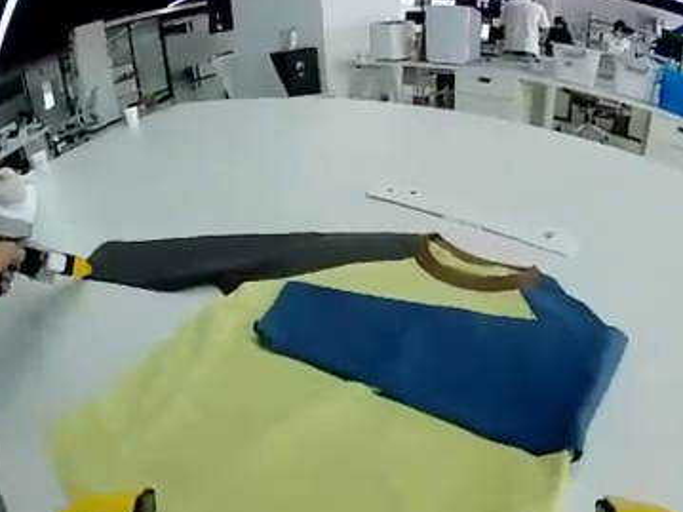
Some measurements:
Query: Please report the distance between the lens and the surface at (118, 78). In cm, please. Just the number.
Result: 539.3
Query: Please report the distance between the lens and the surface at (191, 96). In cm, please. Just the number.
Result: 587.2
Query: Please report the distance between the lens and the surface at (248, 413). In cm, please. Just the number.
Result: 27.0
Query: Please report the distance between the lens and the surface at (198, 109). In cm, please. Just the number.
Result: 152.4
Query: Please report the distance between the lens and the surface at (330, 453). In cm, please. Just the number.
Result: 23.7
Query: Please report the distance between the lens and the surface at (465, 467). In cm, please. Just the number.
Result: 21.6
